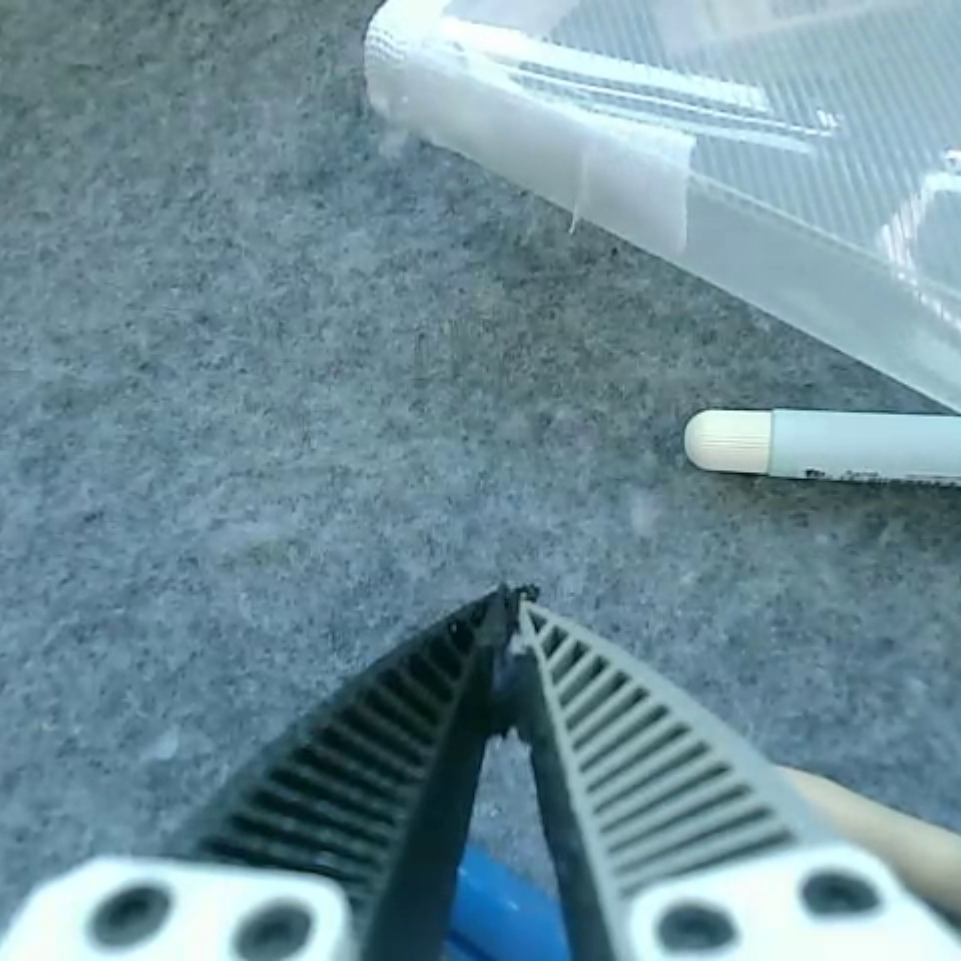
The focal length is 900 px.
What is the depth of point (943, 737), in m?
0.155
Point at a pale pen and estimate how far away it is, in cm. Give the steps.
Position in the image: (859, 453)
Opposite edges: (893, 480), (896, 414)
Size in the image = √((896 - 893)² + (480 - 414)²) = 66 px
Actual size ≈ 1.3 cm
Depth = focal length · actual size / size in the image = 900 · 1.3 / 66 = 17.7 cm
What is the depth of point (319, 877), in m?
0.082
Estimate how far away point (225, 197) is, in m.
0.243
